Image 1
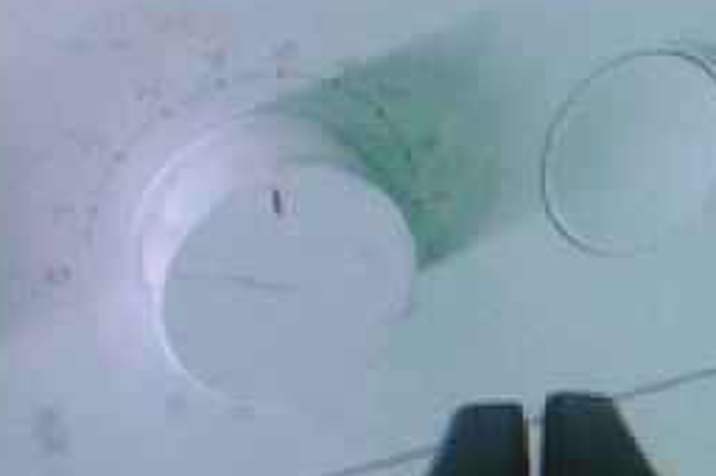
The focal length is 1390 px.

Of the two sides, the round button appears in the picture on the right.
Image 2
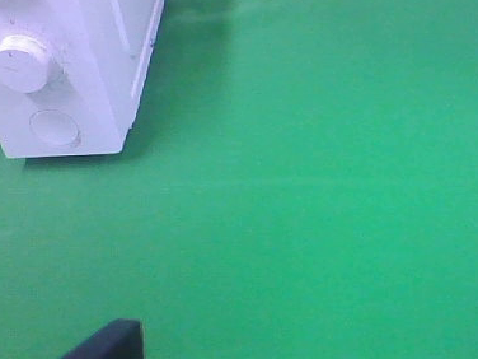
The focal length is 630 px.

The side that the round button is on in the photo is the left.
